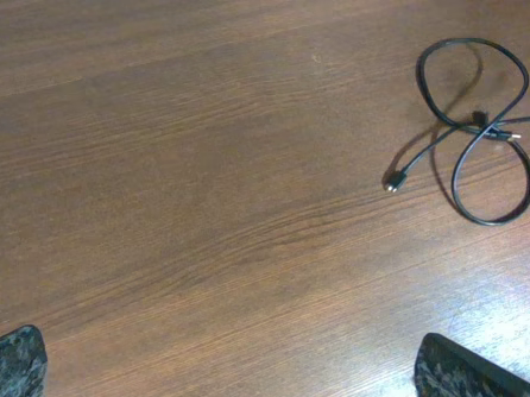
> Does the small plug seen at (397, 177) appear on the right-hand side relative to the gripper?
yes
> So how far away from us is the small plug seen at (397, 177) in this picture? Use a full sentence.
Along the camera's viewing axis, the small plug seen at (397, 177) is 48.0 cm out.
